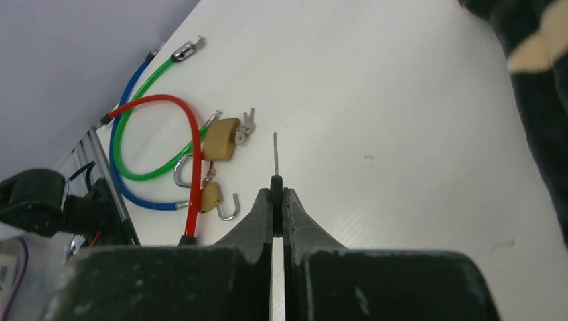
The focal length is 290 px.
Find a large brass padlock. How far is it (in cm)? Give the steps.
Pixel: (220, 138)
Edges: (216, 160), (224, 119)
Size in pixels = sqrt((224 - 216)^2 + (160 - 119)^2) = 42 px
Physical size ≈ 6.4 cm
Depth = focal length * physical size / size in pixels = 290 * 6.4 / 42 = 44.2 cm
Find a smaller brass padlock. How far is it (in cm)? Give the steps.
Pixel: (211, 196)
Edges: (211, 182), (211, 209)
Size in pixels = 209 - 182 = 27 px
Physical size ≈ 3.8 cm
Depth = focal length * physical size / size in pixels = 290 * 3.8 / 27 = 40.8 cm
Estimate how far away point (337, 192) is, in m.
0.310
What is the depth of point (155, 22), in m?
0.687
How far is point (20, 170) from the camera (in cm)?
67.6
